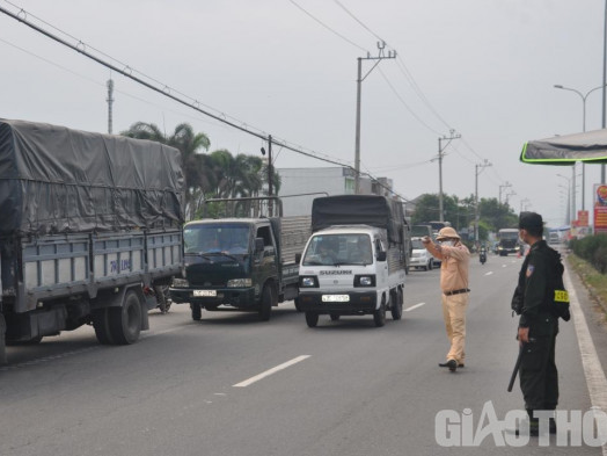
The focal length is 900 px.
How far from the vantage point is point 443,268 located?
1194 centimetres

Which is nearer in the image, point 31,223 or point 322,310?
point 31,223

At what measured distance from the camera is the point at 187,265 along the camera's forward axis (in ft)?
62.5

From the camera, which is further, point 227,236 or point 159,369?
point 227,236

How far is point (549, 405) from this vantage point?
7689 mm

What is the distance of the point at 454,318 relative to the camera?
38.5 ft

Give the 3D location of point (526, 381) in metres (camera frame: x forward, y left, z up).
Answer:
(7.67, -1.88, -1.29)

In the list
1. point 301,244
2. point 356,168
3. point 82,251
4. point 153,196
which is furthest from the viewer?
point 356,168

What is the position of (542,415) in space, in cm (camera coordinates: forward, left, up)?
(770, -203, -159)

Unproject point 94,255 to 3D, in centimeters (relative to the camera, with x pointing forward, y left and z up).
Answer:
(1374, 323, -43)

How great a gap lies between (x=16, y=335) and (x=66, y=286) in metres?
1.05

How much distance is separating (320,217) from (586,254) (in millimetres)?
30296

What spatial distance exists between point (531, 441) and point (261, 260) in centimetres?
1209

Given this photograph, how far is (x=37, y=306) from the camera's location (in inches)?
489

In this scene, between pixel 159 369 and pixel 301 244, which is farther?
pixel 301 244

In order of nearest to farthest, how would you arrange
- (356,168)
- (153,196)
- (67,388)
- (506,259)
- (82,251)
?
(67,388), (82,251), (153,196), (356,168), (506,259)

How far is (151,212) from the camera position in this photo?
648 inches

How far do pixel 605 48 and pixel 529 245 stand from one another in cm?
4144

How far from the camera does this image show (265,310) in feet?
63.6

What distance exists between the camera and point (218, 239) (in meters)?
19.4

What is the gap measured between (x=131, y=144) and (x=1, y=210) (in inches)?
177

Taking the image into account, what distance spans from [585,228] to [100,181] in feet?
180

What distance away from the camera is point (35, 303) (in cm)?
1187
